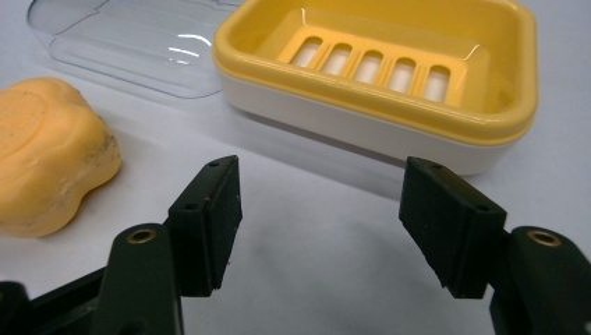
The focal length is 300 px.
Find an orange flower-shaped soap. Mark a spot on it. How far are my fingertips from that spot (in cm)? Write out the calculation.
Where the fingertips would meet: at (318, 185), depth ≈ 11.2 cm
Orange flower-shaped soap: at (48, 152), depth ≈ 10.4 cm
Forward = object depth - fingertip depth = 10.4 - 11.2 = -0.8 cm
Right of the fingertips ≈ -9.4 cm
Down from the fingertips ≈ -1.2 cm
Distance = √(forward² + right² + down²) = √((-0.8)² + (-9.4)² + (-1.2)²) = 9.5 cm
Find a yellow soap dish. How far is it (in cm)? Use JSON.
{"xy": [389, 77], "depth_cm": 15.5}
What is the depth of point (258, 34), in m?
0.152
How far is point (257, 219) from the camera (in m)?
0.121
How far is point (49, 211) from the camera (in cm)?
10.5
